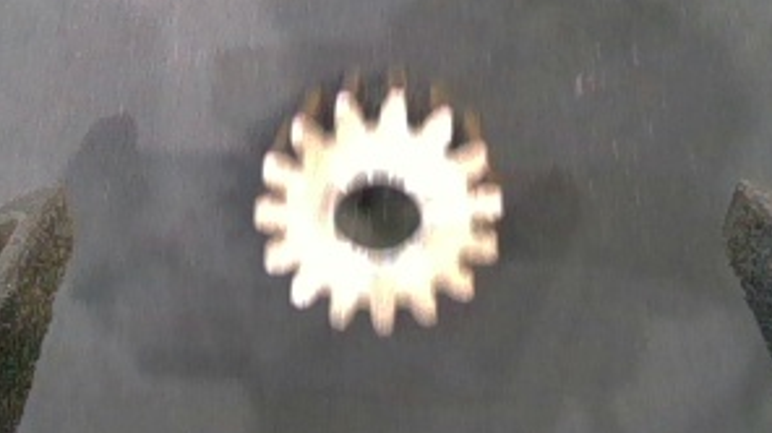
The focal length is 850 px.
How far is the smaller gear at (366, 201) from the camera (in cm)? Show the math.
Physical span ≈ 4.0 cm
Edges: (277, 147), (473, 265)
Apparent span = sqrt((473 - 277)^2 + (265 - 147)^2) = 229 px
Distance from the camera = focal length * physical span / apparent span = 850 * 4.0 / 229 = 14.8 cm
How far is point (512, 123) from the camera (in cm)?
15.9
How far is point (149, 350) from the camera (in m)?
0.187
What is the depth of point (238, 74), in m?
0.160
